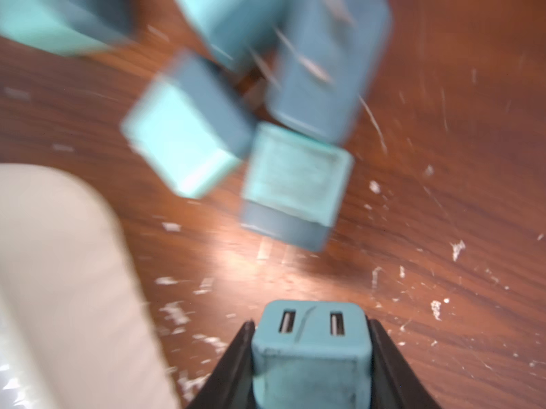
### How far away does the spot at pixel (196, 345) sit from the point where this was shot?
17.0 cm

### Please tell me the depth of the teal plug near (311, 358) as seen from the camera.
6.4 cm

### Give me the range from the camera to the spot at pixel (149, 326).
17.3 cm

### Need the farther of the spot at pixel (217, 263) and the spot at pixel (115, 17) from the camera.
The spot at pixel (217, 263)

### Between the spot at pixel (133, 191) and the spot at pixel (438, 89), what's closest to the camera?
The spot at pixel (438, 89)

### From the spot at pixel (97, 92), how far is the teal plug near (311, 358)?
16.0 cm

### The spot at pixel (97, 92) is how far from the camera?
13.6 cm

